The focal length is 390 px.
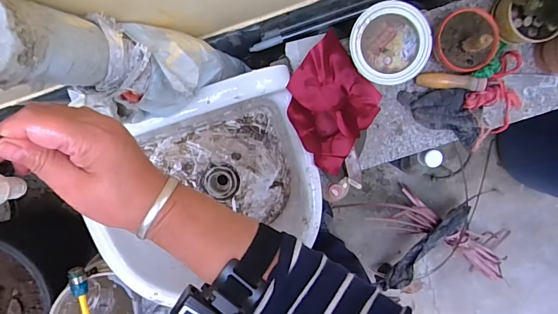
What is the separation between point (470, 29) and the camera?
2.353ft

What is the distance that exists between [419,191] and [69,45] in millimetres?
1102

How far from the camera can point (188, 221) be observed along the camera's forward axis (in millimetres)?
297

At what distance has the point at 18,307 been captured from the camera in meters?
0.93

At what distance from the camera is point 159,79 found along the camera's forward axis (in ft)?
1.62

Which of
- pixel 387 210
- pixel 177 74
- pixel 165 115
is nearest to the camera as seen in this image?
pixel 177 74

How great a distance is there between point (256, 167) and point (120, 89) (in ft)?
1.85

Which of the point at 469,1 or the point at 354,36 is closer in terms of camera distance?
the point at 354,36

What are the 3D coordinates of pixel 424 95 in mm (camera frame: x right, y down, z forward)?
(288, -122, 765)

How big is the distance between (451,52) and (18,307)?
1.12m

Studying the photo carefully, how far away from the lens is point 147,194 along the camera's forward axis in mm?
290

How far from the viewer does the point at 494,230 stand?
1.23 m

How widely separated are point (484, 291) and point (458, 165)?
0.45m

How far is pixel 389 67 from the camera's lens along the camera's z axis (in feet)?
2.32

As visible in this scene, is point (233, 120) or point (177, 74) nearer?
point (177, 74)

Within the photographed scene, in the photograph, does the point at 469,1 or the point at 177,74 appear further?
the point at 469,1

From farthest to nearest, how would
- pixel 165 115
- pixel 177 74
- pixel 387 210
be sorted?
1. pixel 387 210
2. pixel 165 115
3. pixel 177 74

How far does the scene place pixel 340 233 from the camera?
123.5cm

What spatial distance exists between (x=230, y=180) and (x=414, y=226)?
0.58 m

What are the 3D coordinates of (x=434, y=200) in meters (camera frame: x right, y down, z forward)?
(0.485, 0.136, 1.205)

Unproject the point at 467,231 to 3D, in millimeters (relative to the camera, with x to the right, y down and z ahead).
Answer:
(584, 231, 1199)

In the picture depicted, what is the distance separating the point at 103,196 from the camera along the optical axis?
0.28m

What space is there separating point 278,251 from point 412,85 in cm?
58.6
